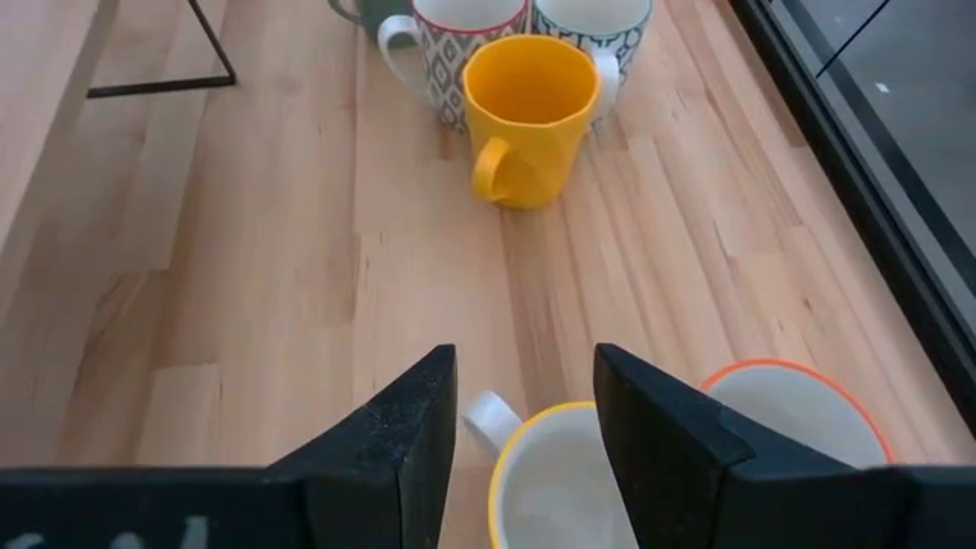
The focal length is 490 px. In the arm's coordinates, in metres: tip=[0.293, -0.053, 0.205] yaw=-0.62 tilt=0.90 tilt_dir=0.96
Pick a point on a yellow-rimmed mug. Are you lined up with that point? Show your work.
Yellow-rimmed mug: pixel (557, 481)
Spot straight below the gripper: (516, 459)
Gap right in the picture: about 0.019 m
Gap up in the picture: about -0.005 m
Picture right, in the arm's axes = (cos(yaw), sin(yaw)) = (cos(-0.62), sin(-0.62)) = (0.814, -0.581)
Picture up, in the arm's axes = (-sin(yaw), cos(yaw)) = (0.581, 0.814)
Move = gap right * picture right + gap up * picture up = 0.019 * (0.814, -0.581) + (-0.005) * (0.581, 0.814) = (0.013, -0.015) m
Target = tip + move = (0.293, -0.053) + (0.013, -0.015) = (0.306, -0.068) m
Length of the move = sqrt(0.013^2 + (-0.015)^2) = 0.01985 m
Lined up (within 0.02 m)? 0.01985 < 0.02, so yes
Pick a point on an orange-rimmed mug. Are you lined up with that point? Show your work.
Orange-rimmed mug: pixel (793, 412)
Spot straight below the gripper: (516, 459)
Gap right in the picture: about 0.130 m
Gap up in the picture: about 0.024 m
Picture right, in the arm's axes = (cos(yaw), sin(yaw)) = (cos(-0.62), sin(-0.62)) = (0.814, -0.581)
Picture up, in the arm's axes = (-sin(yaw), cos(yaw)) = (0.581, 0.814)
Move = gap right * picture right + gap up * picture up = 0.130 * (0.814, -0.581) + 0.024 * (0.581, 0.814) = (0.120, -0.056) m
Target = tip + move = (0.293, -0.053) + (0.120, -0.056) = (0.413, -0.109) m
Length of the move = sqrt(0.120^2 + (-0.056)^2) = 0.132 m
Lined up (within 0.02 m)? 0.132 >= 0.02, so no
